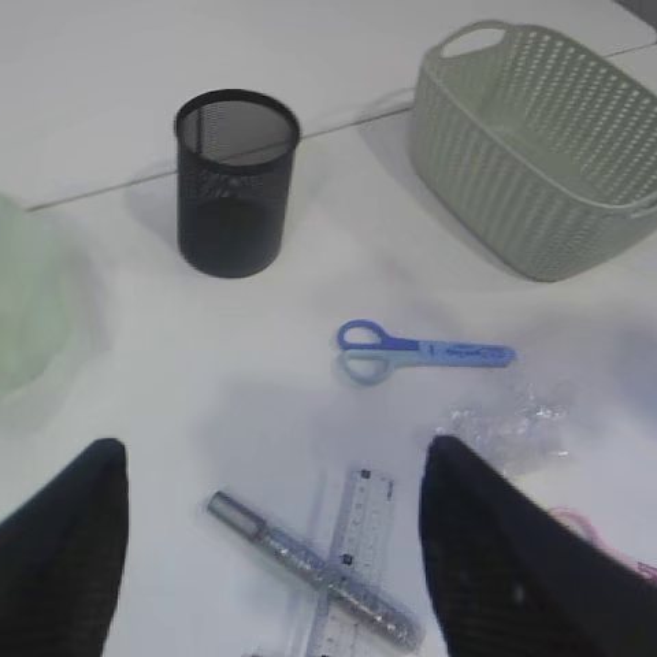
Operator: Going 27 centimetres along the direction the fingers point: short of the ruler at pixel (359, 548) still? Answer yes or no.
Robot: no
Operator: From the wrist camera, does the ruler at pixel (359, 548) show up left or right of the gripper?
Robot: From what I can see, right.
